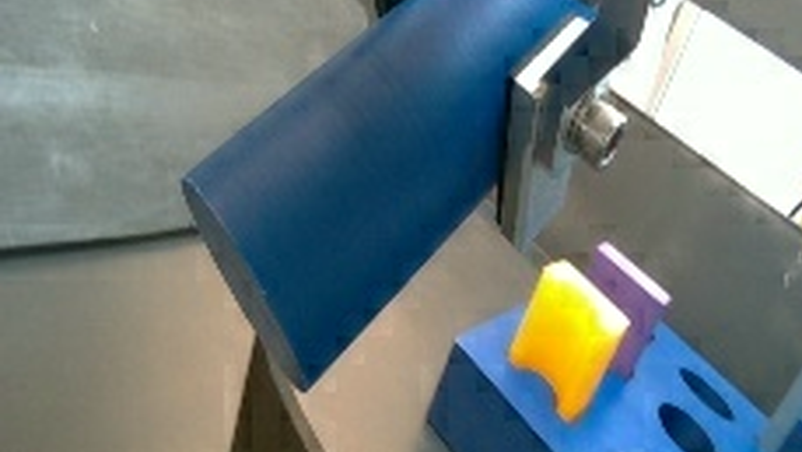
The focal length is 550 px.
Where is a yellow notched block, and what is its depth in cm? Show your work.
Location: (572, 331)
Opposite edges: (524, 320), (608, 362)
Size in pixels = √((608 - 524)² + (362 - 320)²) = 94 px
True size ≈ 5.3 cm
Depth = focal length · true size / size in pixels = 550 · 5.3 / 94 = 31.0 cm
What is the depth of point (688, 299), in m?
0.534
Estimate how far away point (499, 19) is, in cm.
11.8
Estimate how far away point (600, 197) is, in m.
0.584
